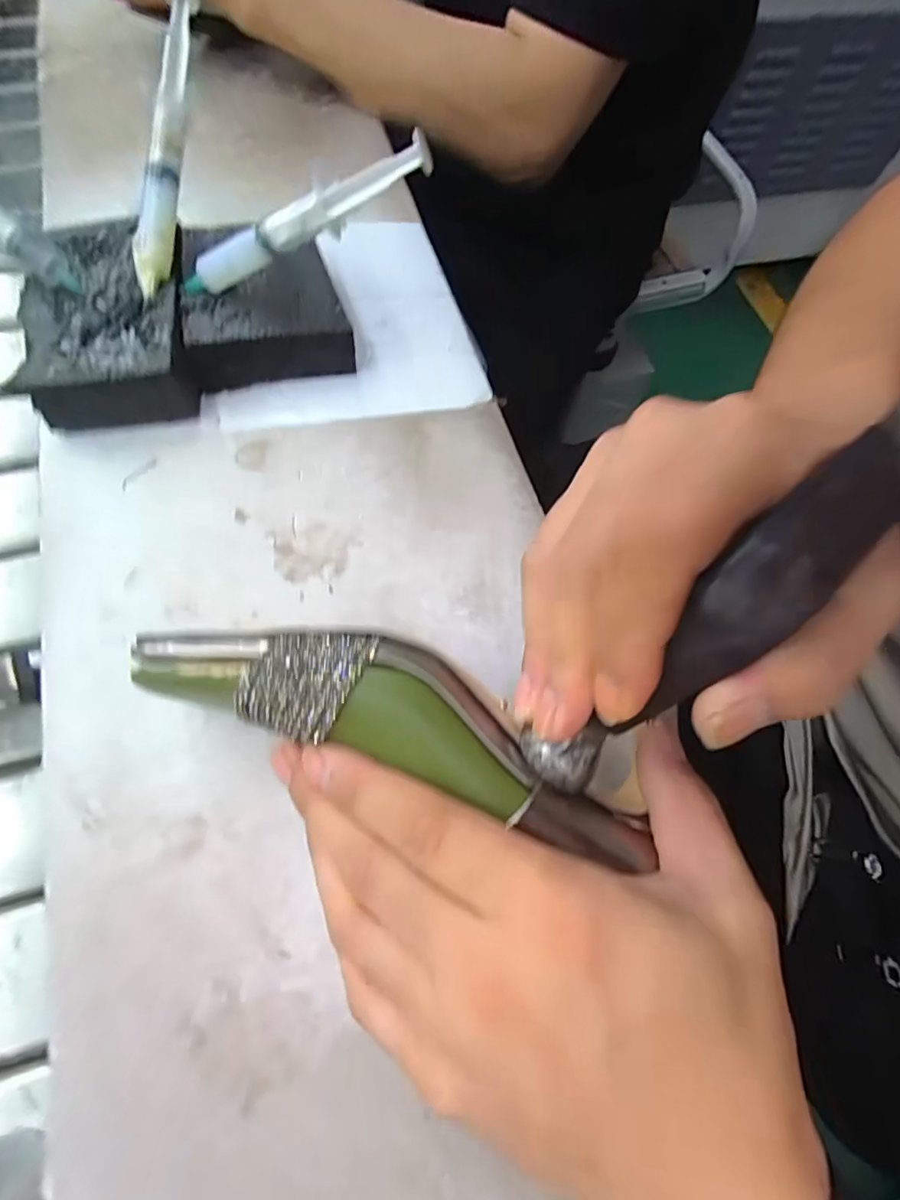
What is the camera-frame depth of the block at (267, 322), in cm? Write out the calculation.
Edge pixels: (180, 330), (352, 331)
Actual size across the line of sight: about 10.1 cm
Size in the image = sqrt((352 - 180)^2 + (331 - 330)^2) = 172 px
Focal length: about 550 px
Depth = focal length * actual size / size in the image = 550 * 10.1 / 172 = 32.3 cm
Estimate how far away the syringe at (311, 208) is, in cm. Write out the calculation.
Edge pixels: (185, 288), (428, 149)
Actual size across the line of sight: about 13.7 cm
Size in the image = sqrt((428 - 185)^2 + (288 - 149)^2) = 280 px
Depth = focal length * actual size / size in the image = 550 * 13.7 / 280 = 26.9 cm
